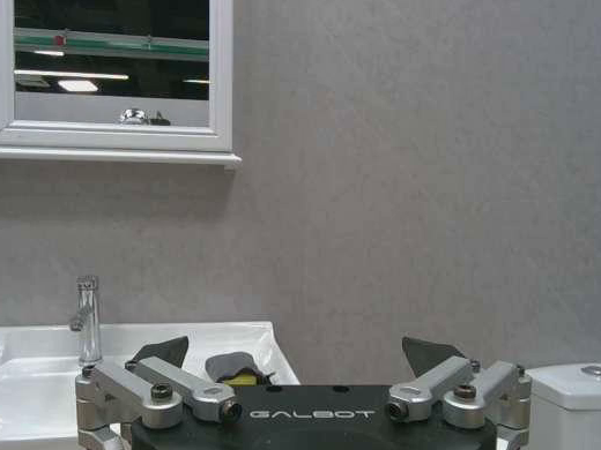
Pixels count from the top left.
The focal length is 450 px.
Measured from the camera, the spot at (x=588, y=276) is 129.4 centimetres away.
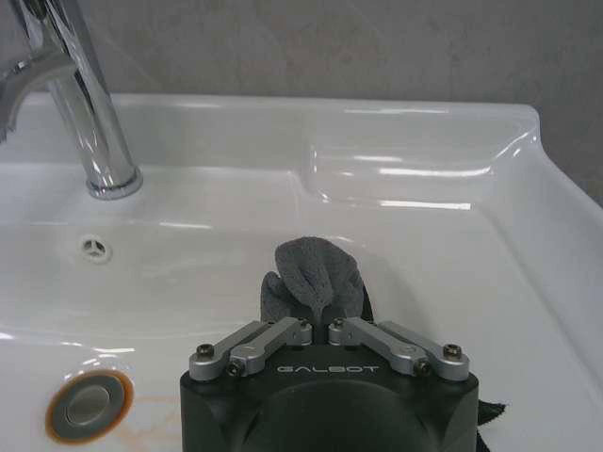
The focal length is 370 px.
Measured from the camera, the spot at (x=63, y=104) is 28.9 centimetres away.
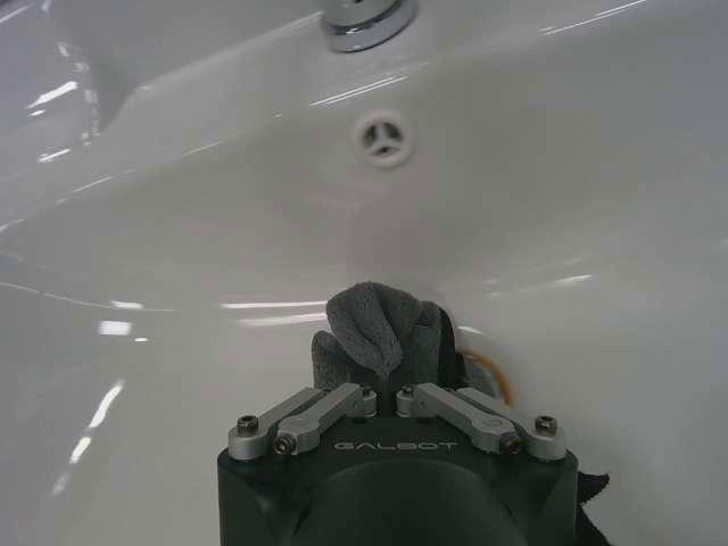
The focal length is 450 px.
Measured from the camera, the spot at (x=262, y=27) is 26.7 centimetres away.
